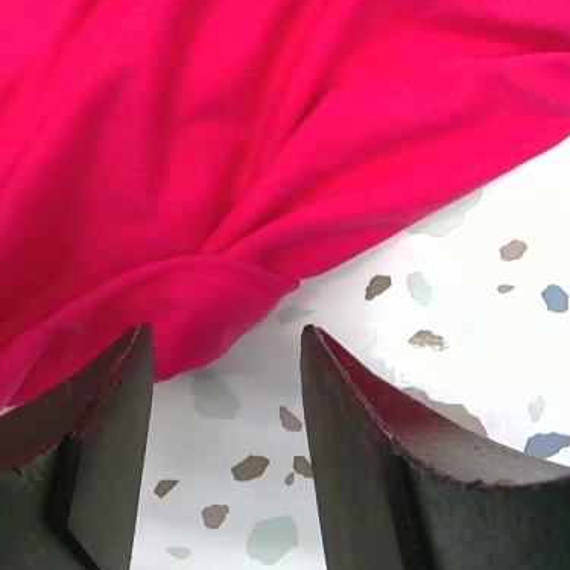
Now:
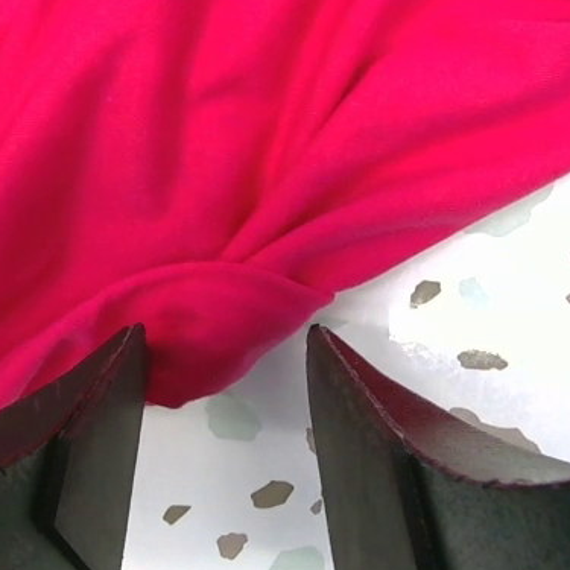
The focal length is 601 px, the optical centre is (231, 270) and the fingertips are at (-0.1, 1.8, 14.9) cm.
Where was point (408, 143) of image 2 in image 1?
[356, 157]
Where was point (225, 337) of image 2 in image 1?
[206, 320]
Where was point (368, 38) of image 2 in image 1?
[321, 72]
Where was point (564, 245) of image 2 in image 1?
[494, 243]
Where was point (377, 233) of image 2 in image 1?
[334, 230]
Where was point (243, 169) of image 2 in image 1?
[222, 178]
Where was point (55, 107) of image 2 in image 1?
[67, 128]
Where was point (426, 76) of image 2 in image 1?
[369, 103]
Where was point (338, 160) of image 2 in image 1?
[299, 170]
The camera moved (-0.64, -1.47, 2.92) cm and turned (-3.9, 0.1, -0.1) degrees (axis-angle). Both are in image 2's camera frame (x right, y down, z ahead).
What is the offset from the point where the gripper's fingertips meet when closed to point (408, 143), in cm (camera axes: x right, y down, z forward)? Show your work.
Same point in image 1: (356, 157)
Lens distortion: small
Without the rotation = (356, 157) rotated by (3.9, -0.1, 0.1) degrees = (357, 114)
Parallax in x = 357 - 408 = -51 px
Pixels from centre = 357 - 231 = 126 px
Depth = (focal length * move right - pixels from centre * move ahead) / parallax = (601 * (-0.64) - 126 * 2.92) / (-51) = (-384.64 - 367.92) / (-51) = -752.56 / (-51) = 14.8 cm
Right of the camera = (x - centre x) * depth / focal length = (408 - 231) * 14.8 / 601 = 4.4 cm
Down from the camera = (y - centre y) * depth / focal length = (143 - 270) * 14.8 / 601 = -3.1 cm
Offset = (right, down, depth) - fingertips = (4.4, -3.1, 14.8) - (-0.1, 1.8, 14.9) = (4.5, -4.9, -0.1) cm
Is that point where the fingertips would close? no
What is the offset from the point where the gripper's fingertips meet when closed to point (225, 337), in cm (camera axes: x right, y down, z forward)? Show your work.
Same point in image 1: (206, 320)
Lens distortion: small
Without the rotation = (206, 320) rotated by (3.9, -0.1, 0.1) degrees = (205, 279)
Parallax in y = 279 - 337 = -58 px
Pixels from centre = 279 - 270 = 9 px
Depth = (focal length * move down - pixels from centre * move ahead) / parallax = (601 * (-1.47) - 9 * 2.92) / (-58) = (-883.47 - 26.28) / (-58) = -909.75 / (-58) = 15.7 cm
Right of the camera = (x - centre x) * depth / focal length = (225 - 231) * 15.7 / 601 = -0.2 cm
Down from the camera = (y - centre y) * depth / focal length = (337 - 270) * 15.7 / 601 = 1.8 cm
Offset = (right, down, depth) - fingertips = (-0.2, 1.8, 15.7) - (-0.1, 1.8, 14.9) = (-0.1, 0.0, 0.8) cm
Is that point where the fingertips would close? maybe
